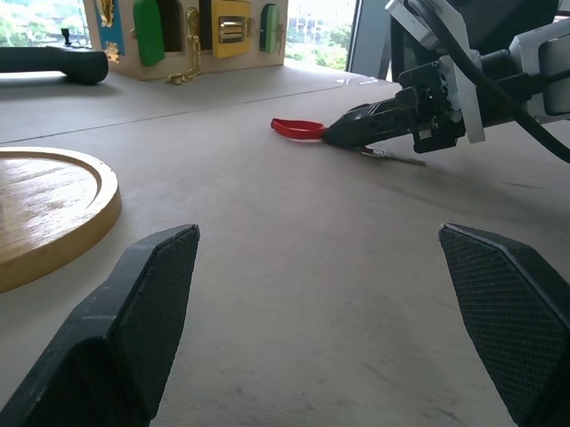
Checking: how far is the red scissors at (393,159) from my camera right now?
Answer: Its depth is about 27.0 cm.
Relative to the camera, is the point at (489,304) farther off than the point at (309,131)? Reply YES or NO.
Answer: NO
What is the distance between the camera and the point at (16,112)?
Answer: Somewhere near 28.6 cm.
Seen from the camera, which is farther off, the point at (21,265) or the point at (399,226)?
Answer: I'd go with the point at (399,226).
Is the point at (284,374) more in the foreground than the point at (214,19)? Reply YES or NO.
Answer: YES
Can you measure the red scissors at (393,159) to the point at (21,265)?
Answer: I get 23.7 cm.
